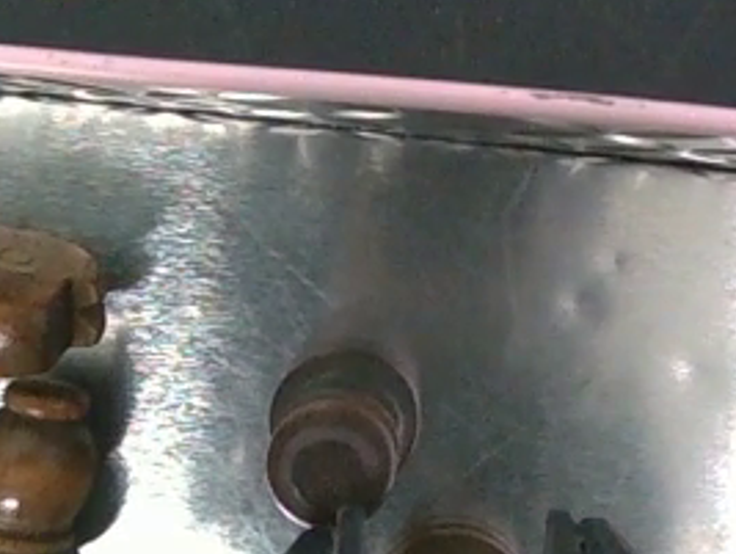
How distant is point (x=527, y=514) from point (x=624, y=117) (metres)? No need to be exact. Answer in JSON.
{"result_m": 0.06}

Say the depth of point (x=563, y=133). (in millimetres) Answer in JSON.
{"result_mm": 103}

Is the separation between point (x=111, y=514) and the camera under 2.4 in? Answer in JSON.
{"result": false}

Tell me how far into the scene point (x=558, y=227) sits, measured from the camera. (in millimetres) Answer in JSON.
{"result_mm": 119}

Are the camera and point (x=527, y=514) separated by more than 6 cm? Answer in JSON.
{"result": true}

